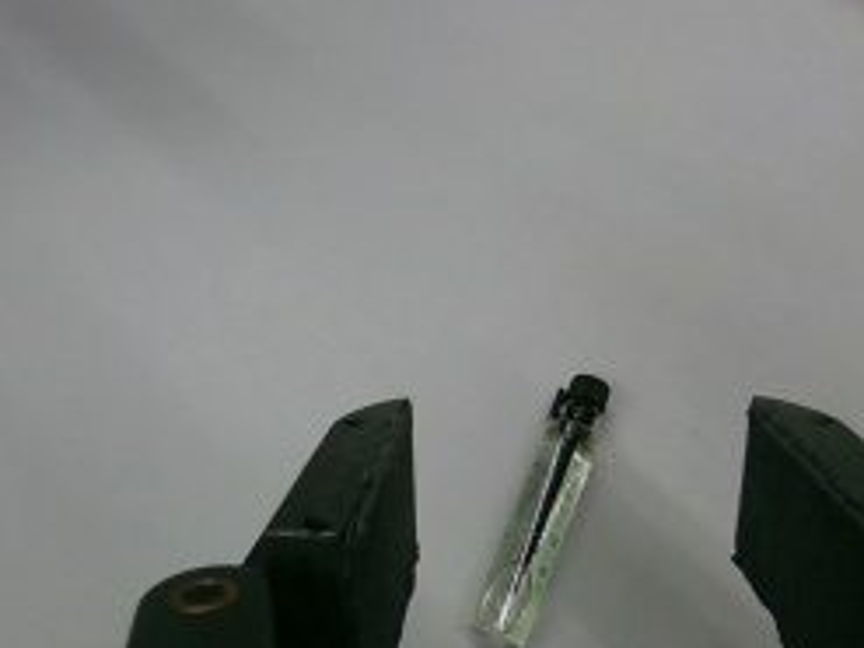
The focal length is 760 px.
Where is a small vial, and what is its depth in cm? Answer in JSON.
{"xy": [529, 548], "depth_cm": 13.8}
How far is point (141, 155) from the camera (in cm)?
19.1
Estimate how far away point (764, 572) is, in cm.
9.6
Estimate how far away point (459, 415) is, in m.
0.152
